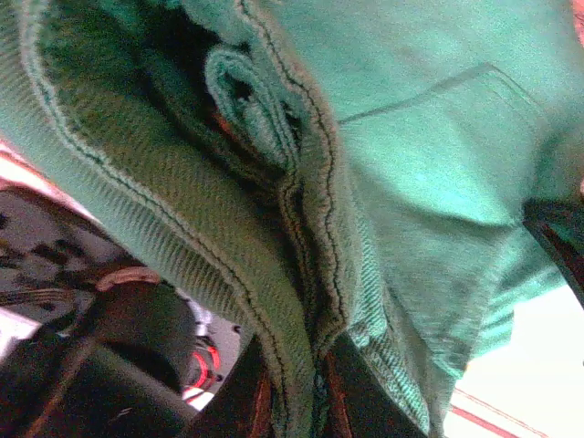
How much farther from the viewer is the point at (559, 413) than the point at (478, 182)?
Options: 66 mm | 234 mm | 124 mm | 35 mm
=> 124 mm
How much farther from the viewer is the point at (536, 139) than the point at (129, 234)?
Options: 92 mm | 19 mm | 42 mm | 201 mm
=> 92 mm
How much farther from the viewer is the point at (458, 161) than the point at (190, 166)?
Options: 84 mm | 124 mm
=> 84 mm
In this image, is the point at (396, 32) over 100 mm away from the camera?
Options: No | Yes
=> Yes
